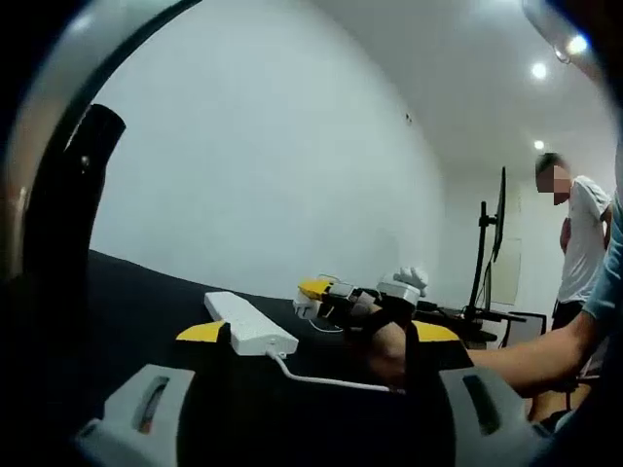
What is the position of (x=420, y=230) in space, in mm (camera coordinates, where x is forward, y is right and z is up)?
(1625, 906, 30)

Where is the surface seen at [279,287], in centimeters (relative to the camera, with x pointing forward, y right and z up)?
(72.9, -13.1, -19.8)

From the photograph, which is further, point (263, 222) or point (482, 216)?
point (482, 216)

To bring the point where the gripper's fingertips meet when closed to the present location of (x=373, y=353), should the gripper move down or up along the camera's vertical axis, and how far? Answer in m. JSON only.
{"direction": "down", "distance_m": 0.116}

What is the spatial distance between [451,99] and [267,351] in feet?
7.22

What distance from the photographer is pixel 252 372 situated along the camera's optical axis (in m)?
0.20

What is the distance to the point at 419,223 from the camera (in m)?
1.61

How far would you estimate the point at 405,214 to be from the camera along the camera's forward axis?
4.623ft

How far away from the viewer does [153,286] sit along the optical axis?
33.0cm

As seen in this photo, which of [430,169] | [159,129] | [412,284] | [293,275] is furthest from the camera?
[430,169]

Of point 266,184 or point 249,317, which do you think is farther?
point 266,184

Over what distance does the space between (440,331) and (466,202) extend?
287.6 cm

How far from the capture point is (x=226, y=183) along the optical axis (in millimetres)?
574

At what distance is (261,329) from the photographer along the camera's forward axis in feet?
0.89

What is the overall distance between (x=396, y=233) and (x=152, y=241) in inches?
52.37

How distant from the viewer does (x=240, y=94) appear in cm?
55.9

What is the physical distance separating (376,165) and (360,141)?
18.4cm

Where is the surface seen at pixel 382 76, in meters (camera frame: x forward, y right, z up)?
(1.228, 0.533, 1.261)

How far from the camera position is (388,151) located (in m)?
1.23

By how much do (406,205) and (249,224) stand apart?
3.895 ft

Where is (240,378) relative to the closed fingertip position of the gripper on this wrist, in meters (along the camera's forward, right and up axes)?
(0.048, -0.079, -0.108)

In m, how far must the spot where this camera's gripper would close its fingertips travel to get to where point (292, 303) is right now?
0.62

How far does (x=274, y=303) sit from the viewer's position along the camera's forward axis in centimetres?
62.6

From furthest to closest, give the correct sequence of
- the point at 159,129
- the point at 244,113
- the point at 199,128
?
the point at 244,113 → the point at 199,128 → the point at 159,129

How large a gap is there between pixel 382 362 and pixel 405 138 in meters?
1.66

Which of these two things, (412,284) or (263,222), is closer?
(412,284)

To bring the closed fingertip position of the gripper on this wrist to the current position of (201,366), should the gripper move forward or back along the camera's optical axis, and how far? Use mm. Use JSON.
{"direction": "back", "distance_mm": 65}
